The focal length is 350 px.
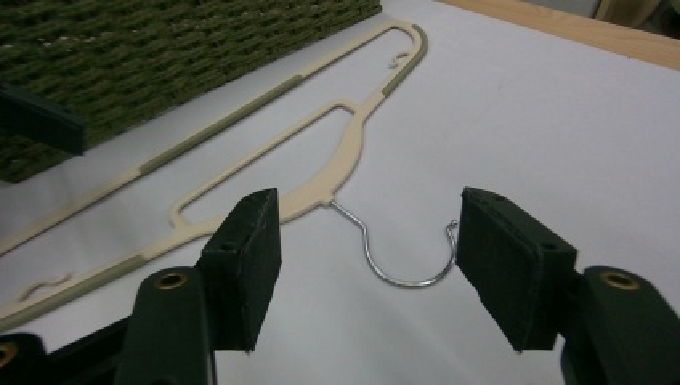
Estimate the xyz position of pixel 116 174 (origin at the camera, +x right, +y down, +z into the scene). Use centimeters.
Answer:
(-16.0, -1.4, 24.9)

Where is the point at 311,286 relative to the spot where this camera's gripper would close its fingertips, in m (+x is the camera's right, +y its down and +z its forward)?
(-0.022, 0.038, 0.062)

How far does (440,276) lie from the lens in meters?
0.169

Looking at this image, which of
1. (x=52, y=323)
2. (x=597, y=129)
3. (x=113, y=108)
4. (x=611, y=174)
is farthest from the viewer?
(x=113, y=108)

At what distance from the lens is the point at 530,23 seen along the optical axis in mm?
351

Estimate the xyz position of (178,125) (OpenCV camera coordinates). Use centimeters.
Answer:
(-12.8, -5.4, 27.9)

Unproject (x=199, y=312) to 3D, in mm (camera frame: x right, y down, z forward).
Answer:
(-24, 21, 60)

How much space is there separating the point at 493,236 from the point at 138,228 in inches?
8.05

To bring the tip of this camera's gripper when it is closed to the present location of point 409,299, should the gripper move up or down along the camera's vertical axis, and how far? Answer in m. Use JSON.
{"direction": "down", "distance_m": 0.042}

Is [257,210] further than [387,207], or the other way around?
[387,207]

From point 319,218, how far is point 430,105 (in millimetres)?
127

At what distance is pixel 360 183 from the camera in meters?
0.216

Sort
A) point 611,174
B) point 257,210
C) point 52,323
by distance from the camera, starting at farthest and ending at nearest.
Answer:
1. point 611,174
2. point 52,323
3. point 257,210

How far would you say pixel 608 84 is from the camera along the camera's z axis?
0.253 meters

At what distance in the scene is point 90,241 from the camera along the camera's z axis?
209 millimetres

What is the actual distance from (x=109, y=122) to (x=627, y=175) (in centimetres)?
35.4

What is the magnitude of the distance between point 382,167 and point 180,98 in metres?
0.188

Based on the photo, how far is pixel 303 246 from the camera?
190 millimetres

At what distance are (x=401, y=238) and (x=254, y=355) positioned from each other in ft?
0.302

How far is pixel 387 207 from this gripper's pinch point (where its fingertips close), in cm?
9.1

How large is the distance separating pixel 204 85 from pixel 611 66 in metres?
0.328

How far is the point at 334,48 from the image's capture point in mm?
332

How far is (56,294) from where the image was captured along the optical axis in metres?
0.187

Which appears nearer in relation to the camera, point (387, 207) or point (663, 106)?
point (387, 207)

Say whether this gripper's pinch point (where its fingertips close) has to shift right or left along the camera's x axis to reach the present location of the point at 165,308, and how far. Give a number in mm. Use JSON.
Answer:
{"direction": "left", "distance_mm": 40}

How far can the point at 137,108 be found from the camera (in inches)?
10.88

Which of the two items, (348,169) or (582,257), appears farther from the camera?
(348,169)
